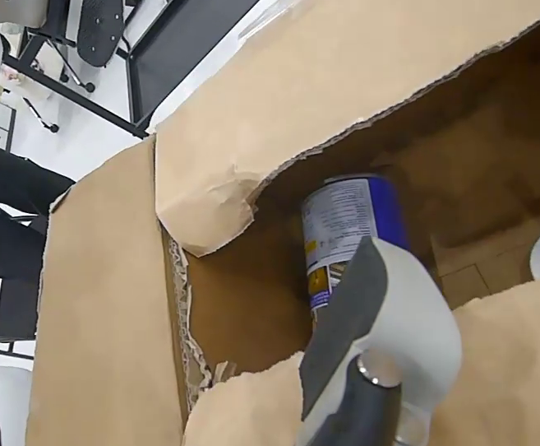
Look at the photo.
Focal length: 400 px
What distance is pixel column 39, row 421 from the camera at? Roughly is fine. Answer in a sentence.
Pixel column 39, row 421 is at a depth of 23 centimetres.
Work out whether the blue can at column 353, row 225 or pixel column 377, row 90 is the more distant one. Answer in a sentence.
Between the blue can at column 353, row 225 and pixel column 377, row 90, the more distant from the lens is the blue can at column 353, row 225.
